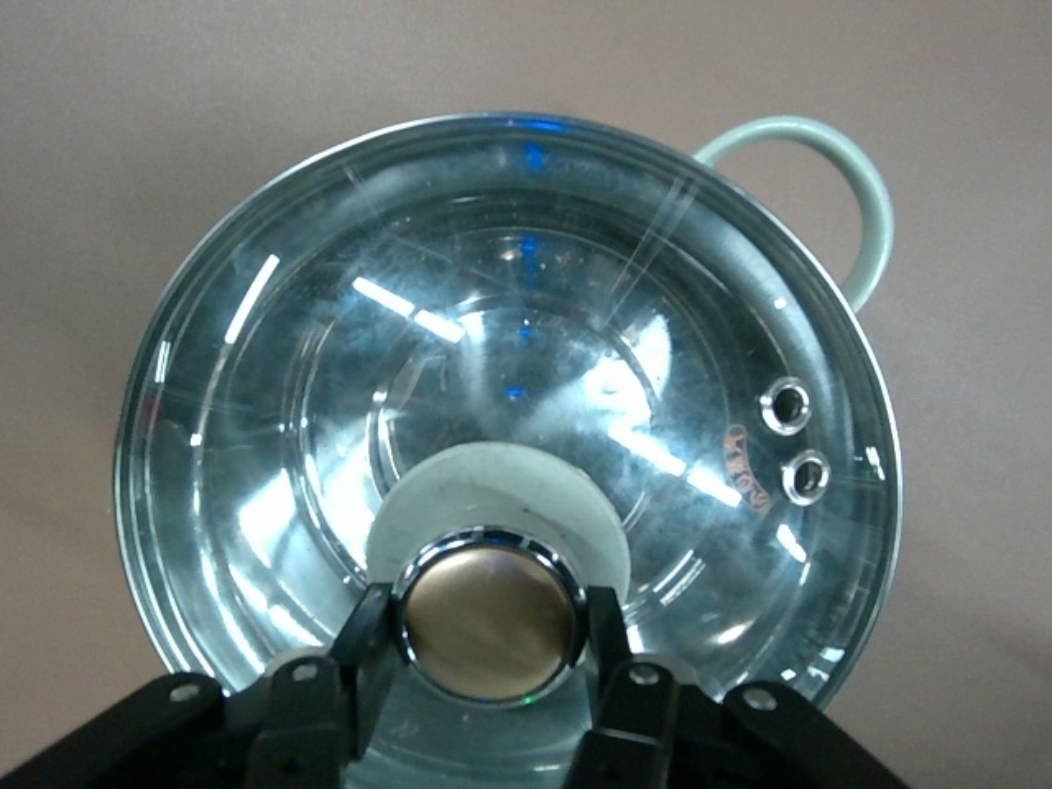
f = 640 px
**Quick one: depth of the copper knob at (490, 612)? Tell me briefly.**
The z-distance from the camera to the copper knob at (490, 612) is 5.9 inches.

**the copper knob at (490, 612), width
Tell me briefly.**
The width of the copper knob at (490, 612) is 1.5 inches.

